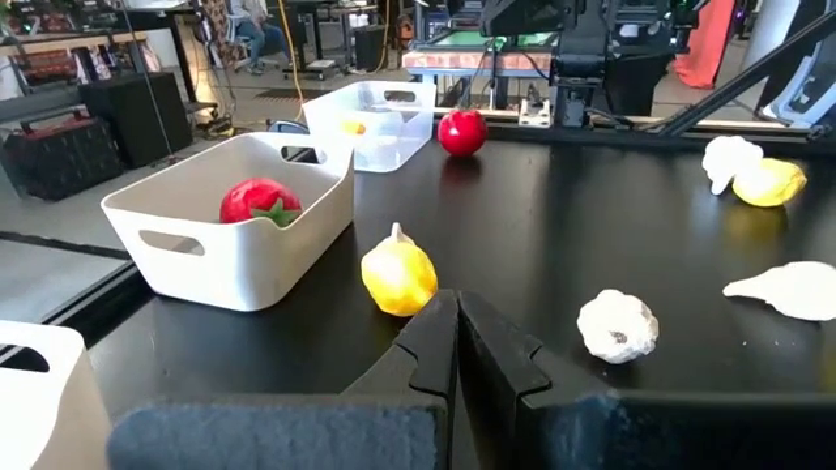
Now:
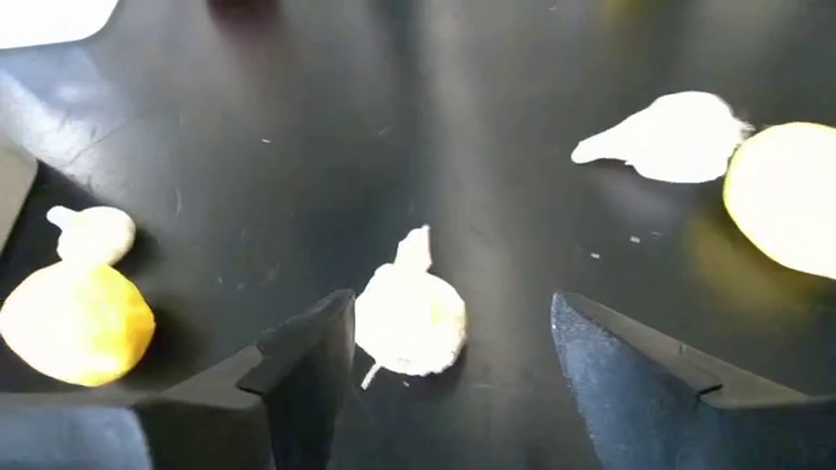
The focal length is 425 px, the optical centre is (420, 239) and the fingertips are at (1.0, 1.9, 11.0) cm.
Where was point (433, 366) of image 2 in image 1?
[636, 345]
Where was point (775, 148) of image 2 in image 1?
out of view
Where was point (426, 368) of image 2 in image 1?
[631, 346]
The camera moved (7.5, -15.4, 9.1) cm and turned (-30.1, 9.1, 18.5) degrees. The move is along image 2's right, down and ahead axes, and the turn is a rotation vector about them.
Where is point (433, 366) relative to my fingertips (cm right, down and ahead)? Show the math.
Match in image 1: (636, 345)
Lens distortion: small
Corrected for the turn = (636, 345) rotated by (30.1, -9.1, -18.5) degrees = (550, 57)
Disparity in y = 57 − 366 = -309 px
Pixels from centre = 57 − 239 = -182 px
Depth = (focal length × move down − pixels from centre × move ahead) ÷ disparity = (425 × (-15.4) − (-182) × 9.1) ÷ (-309) = (-6545 − (-1656.2)) ÷ (-309) = -4888.8 ÷ (-309) = 15.8 cm
Right of the camera = (x − centre x) × depth ÷ focal length = (433 − 420) × 15.8 ÷ 425 = 0.5 cm
Down from the camera = (y − centre y) × depth ÷ focal length = (366 − 239) × 15.8 ÷ 425 = 4.7 cm
Offset = (right, down, depth) − fingertips = (0.5, 4.7, 15.8) − (1.0, 1.9, 11.0) = (-0.5, 2.8, 4.8) cm
Would the fingertips close on that exact spot? no
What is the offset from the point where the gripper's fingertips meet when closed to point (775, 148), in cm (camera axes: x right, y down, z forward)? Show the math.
Match in image 1: out of view, so can't triangulate
Depth ≈ 17.1 cm
Right of the camera ≈ 14.5 cm
Down from the camera ≈ -3.7 cm
Offset = (right, down, depth) − fingertips = (14.5, -3.7, 17.1) − (1.0, 1.9, 11.0) = (13.5, -5.6, 6.1) cm
Would the fingertips close on that exact spot? no
